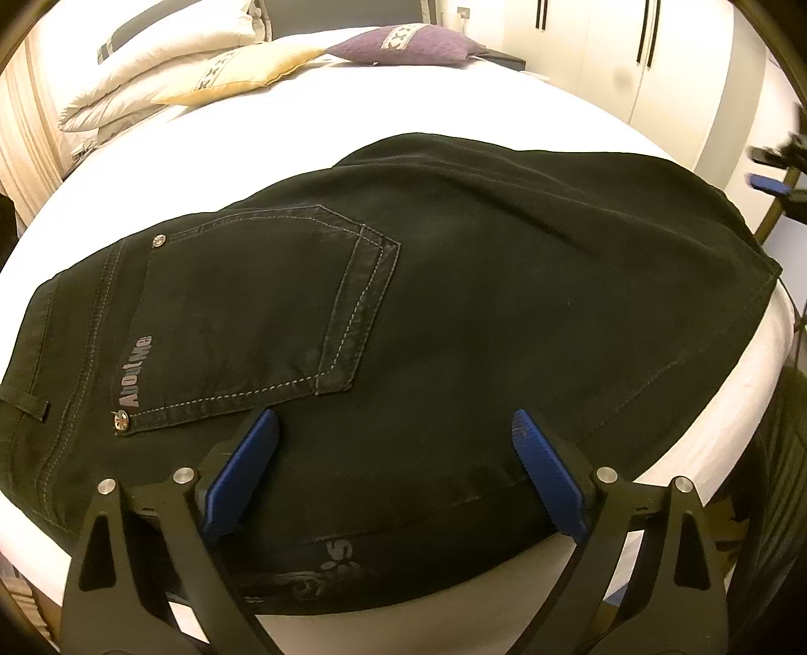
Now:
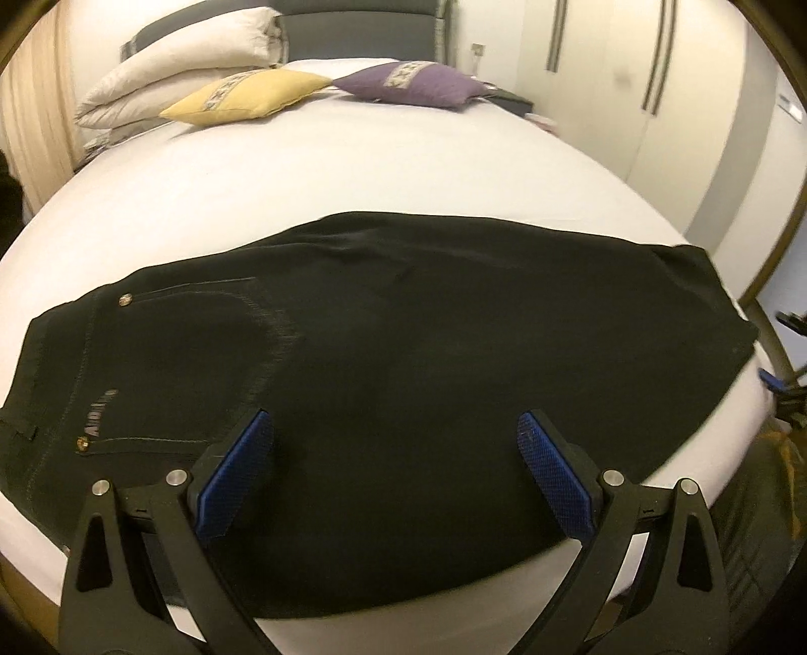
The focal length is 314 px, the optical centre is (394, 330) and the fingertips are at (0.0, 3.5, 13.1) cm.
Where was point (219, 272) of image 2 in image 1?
[269, 205]
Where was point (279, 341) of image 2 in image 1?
[369, 254]
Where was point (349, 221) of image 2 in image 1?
[398, 144]
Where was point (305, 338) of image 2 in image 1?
[401, 249]
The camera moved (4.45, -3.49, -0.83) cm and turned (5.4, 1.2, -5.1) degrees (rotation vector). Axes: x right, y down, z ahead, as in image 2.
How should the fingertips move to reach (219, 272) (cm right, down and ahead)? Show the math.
Match in image 1: (269, 205)
Lens distortion: too large to triangulate
Estimated depth ≈ 19.5 cm
Right of the camera ≈ -12.4 cm
Down from the camera ≈ -4.1 cm
From the fingertips = (right, down, depth) - fingertips = (-12.4, -4.1, 19.5) - (0.0, 3.5, 13.1) = (-12.4, -7.6, 6.4) cm
If I closed now, would that point be between the fingertips? no
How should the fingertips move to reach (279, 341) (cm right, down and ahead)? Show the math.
Match in image 1: (369, 254)
Lens distortion: small
Without the rotation = (369, 254) rotated by (-5.4, -1.2, 5.1) degrees = (368, 282)
Parallax in x = 368 - 279 = 89 px
Pixels from centre = 368 - 394 = -26 px
Depth = (focal length · move right - pixels from centre · move ahead) / parallax = (314 · 4.45 - (-26) · (-0.83)) / 89 = (1397.3 - 21.58) / 89 = 1375.72 / 89 = 15.5 cm
Right of the camera ≈ -5.9 cm
Down from the camera ≈ 0.5 cm
From the fingertips = (right, down, depth) - fingertips = (-5.9, 0.5, 15.5) - (0.0, 3.5, 13.1) = (-5.9, -3.0, 2.4) cm
If I closed now, would that point be between the fingertips? no
